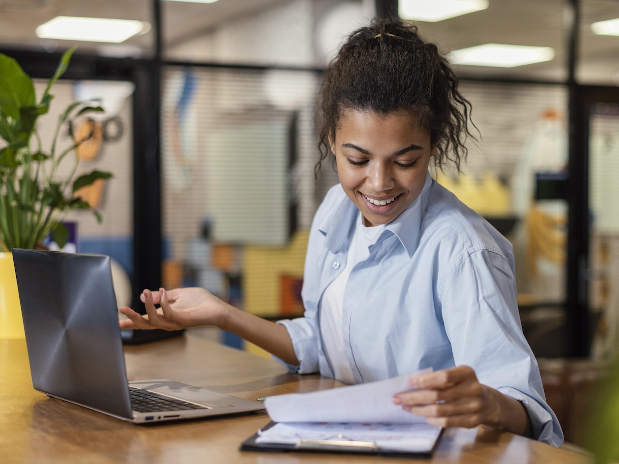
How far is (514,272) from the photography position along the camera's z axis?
1484 millimetres

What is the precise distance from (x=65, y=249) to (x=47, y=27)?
1065 millimetres

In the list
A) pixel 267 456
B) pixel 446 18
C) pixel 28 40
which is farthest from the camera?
pixel 446 18

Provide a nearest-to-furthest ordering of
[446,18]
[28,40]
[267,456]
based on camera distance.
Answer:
[267,456] → [28,40] → [446,18]

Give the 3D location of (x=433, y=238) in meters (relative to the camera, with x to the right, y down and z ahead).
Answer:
(0.23, 0.01, 1.53)

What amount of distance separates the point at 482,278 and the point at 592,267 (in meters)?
3.79

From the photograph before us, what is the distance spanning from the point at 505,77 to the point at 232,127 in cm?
164

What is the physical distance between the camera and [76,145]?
2.30 metres

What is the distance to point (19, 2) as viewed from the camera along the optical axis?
12.8 feet

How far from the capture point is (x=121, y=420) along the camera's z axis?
1.23m

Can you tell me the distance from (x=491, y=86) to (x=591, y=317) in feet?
4.99

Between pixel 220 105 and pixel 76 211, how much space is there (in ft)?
2.98

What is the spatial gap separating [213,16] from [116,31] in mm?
499

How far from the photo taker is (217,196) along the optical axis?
171 inches

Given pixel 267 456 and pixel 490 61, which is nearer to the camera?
pixel 267 456

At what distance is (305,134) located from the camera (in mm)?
4449

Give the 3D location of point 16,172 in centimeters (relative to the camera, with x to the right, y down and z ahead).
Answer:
(-81, -17, 232)

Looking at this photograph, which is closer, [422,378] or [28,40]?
[422,378]

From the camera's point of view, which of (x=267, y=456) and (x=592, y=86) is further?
(x=592, y=86)

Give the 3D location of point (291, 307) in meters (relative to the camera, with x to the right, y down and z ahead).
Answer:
(-0.10, 0.41, 4.47)

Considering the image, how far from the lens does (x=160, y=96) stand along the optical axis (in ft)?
13.8

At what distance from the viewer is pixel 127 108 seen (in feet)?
13.7

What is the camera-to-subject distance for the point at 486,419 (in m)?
1.13
